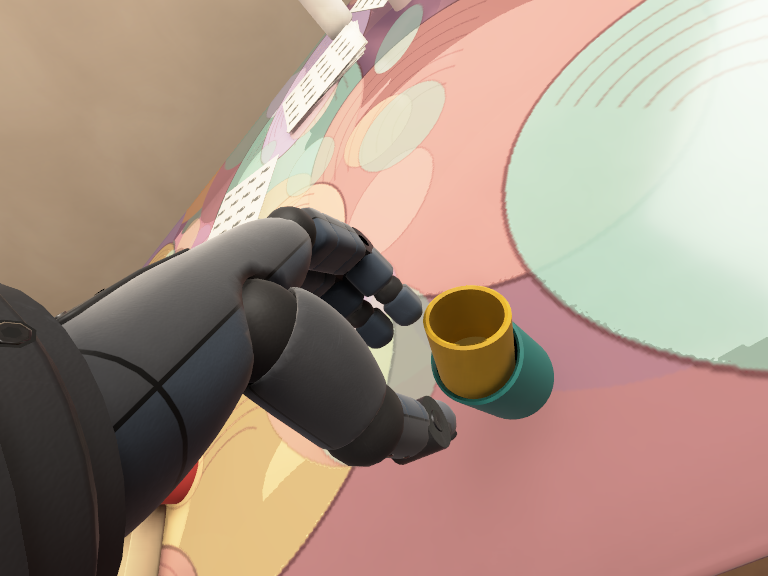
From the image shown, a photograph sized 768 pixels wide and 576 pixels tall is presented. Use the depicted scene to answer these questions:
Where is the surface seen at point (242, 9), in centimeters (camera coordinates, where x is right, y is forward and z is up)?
(-45.8, 110.4, 90.2)

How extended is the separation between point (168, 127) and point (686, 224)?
1.544 m

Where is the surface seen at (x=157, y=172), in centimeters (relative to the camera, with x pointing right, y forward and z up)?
(-89.5, 134.8, 45.7)

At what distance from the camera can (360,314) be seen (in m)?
0.162

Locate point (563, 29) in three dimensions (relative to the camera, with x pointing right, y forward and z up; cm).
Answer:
(16.6, 31.6, 23.9)

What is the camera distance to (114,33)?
1054 mm

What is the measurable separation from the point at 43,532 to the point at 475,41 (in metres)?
0.505

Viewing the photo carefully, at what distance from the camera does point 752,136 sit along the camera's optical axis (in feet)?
0.614

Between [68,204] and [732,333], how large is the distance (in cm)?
185.3

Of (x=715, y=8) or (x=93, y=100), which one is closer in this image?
(x=715, y=8)

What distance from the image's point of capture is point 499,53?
1.191 ft

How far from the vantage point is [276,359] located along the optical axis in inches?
2.78

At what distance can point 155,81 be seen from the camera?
116.0 cm

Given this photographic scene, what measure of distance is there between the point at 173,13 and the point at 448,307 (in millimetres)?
1414

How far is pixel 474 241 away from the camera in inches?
11.06

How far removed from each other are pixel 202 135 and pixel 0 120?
587mm

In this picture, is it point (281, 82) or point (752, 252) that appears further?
point (281, 82)

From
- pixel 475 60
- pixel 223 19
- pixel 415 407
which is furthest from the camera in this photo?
pixel 223 19

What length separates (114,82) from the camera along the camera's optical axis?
1131 mm

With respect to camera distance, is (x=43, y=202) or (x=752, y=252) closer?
(x=752, y=252)

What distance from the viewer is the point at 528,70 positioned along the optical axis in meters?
0.323

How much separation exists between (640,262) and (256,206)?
0.614 meters

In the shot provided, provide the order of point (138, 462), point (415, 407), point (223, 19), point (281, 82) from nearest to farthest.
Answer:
point (138, 462)
point (415, 407)
point (223, 19)
point (281, 82)
